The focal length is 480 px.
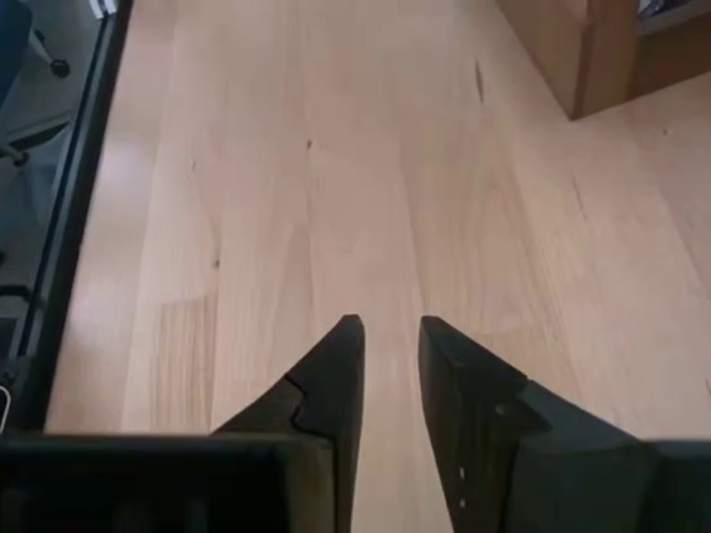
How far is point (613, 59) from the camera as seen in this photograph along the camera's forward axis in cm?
18.1

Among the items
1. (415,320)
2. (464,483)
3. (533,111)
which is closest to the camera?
(464,483)

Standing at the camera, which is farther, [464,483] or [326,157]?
[326,157]

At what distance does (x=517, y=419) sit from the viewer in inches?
2.47

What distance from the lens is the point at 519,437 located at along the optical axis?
0.061 meters

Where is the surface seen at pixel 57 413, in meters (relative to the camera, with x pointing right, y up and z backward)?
(-0.143, -0.070, -0.226)

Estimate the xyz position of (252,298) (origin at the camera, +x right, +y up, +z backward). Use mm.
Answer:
(-47, -14, -218)

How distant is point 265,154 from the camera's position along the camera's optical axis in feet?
0.834

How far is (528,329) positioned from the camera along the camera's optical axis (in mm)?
175

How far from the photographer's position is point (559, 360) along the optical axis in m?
0.167

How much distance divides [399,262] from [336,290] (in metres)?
0.029

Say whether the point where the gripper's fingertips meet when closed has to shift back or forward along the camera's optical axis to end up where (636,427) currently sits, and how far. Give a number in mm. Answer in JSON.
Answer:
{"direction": "forward", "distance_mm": 43}

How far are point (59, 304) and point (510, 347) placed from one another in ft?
0.760

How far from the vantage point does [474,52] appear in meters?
0.239

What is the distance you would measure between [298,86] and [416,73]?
2.66 inches

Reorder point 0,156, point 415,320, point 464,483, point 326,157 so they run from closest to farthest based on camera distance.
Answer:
1. point 464,483
2. point 415,320
3. point 326,157
4. point 0,156

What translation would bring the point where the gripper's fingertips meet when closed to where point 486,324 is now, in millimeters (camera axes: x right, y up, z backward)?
(40, -3, -71)

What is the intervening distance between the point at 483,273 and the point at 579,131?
0.075 meters

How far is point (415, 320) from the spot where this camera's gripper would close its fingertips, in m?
0.082

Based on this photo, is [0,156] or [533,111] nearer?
[533,111]

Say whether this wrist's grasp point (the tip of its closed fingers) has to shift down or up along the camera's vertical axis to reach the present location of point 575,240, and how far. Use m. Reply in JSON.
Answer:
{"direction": "up", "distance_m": 0.028}

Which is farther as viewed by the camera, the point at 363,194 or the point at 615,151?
the point at 363,194

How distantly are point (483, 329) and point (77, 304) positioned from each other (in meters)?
0.208

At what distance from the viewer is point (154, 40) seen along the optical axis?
339 mm

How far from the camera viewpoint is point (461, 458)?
8.2cm

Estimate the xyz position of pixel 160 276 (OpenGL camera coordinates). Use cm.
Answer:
(-9.9, -0.5, -24.1)

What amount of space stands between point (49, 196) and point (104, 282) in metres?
0.090
